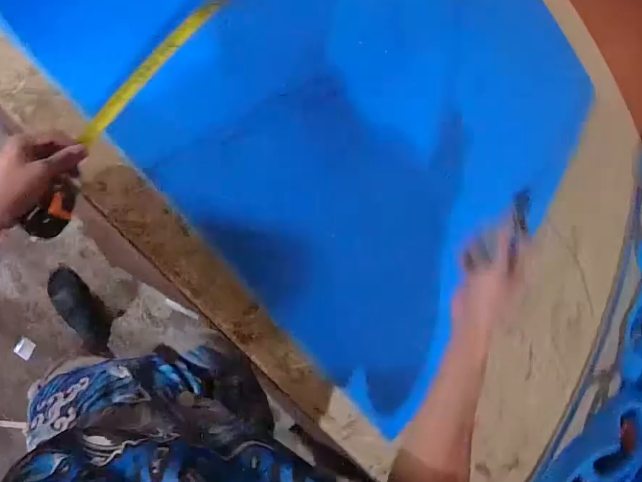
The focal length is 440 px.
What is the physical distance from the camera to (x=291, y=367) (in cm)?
53.9

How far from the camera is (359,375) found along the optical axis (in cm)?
56.6

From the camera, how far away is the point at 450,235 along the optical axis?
24.11 inches

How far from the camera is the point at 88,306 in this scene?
3.710 ft

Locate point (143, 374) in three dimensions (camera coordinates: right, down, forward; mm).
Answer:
(-234, 183, 545)

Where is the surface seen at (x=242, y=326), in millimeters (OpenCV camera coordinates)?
(-91, 101, 514)

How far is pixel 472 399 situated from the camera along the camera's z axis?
0.435 meters

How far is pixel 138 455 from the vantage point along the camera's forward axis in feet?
0.900

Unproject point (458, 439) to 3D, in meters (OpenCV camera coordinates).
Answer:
(0.159, 0.200, 0.421)

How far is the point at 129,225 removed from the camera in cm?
46.5

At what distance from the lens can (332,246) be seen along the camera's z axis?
54.1cm

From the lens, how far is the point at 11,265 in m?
1.131
